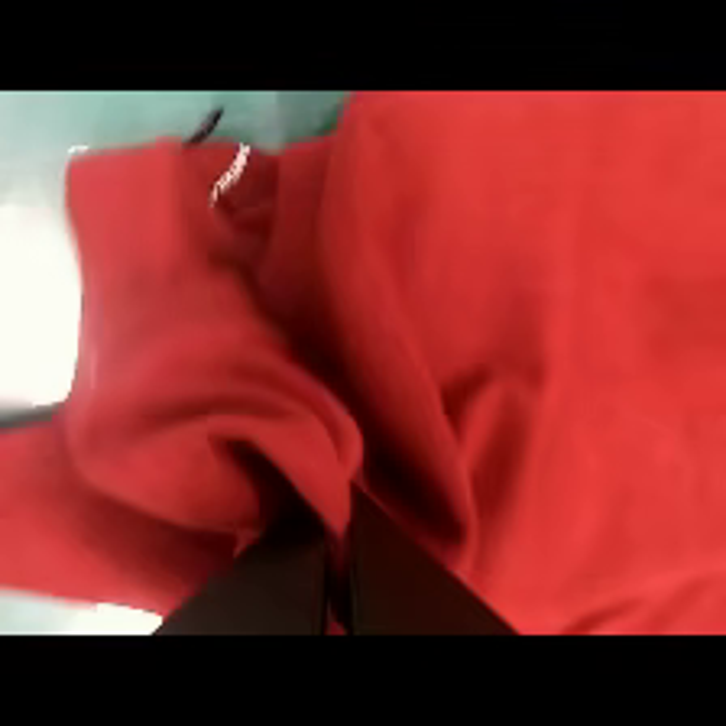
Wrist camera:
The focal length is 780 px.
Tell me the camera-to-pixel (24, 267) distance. ~22.4 cm
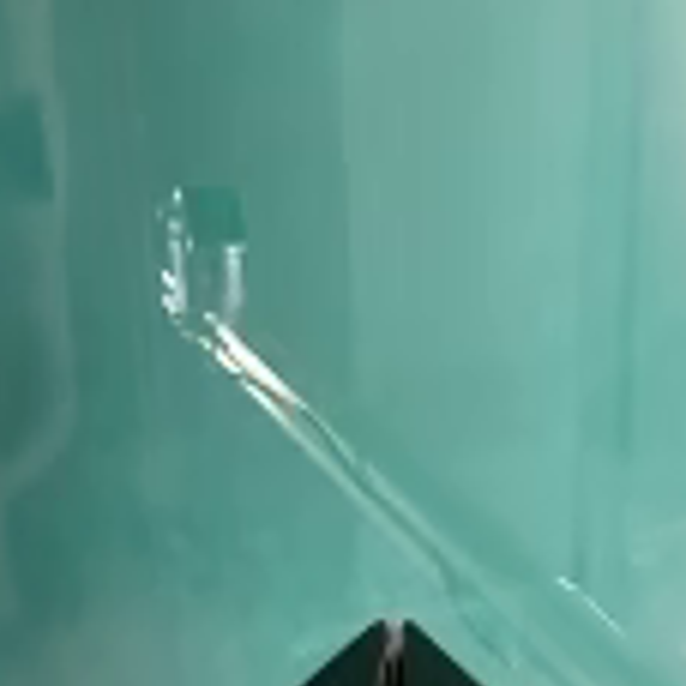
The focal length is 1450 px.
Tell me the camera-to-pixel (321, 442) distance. ~31.7 cm
